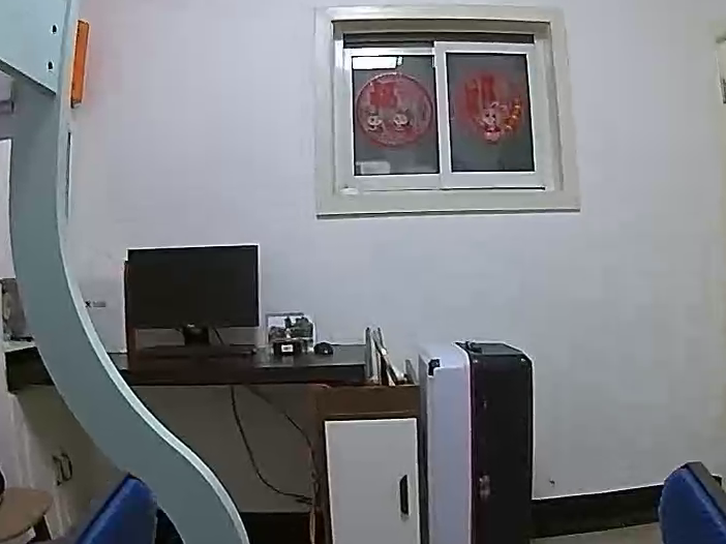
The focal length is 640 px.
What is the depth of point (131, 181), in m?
2.339
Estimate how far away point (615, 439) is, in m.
2.496
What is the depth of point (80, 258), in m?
2.300
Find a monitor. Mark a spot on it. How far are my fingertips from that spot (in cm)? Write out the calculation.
Where the fingertips would meet: pixel (407, 462), depth ≈ 13.1 cm
Monitor: pixel (182, 284), depth ≈ 225.6 cm
Ahead = object depth - fingertip depth = 225.6 - 13.1 = 212.5 cm
Right of the fingertips ≈ -82.6 cm
Down from the fingertips ≈ -7.0 cm
Distance = √(ahead² + right² + down²) = √(212.5² + (-82.6)² + (-7.0)²) = 228.1 cm
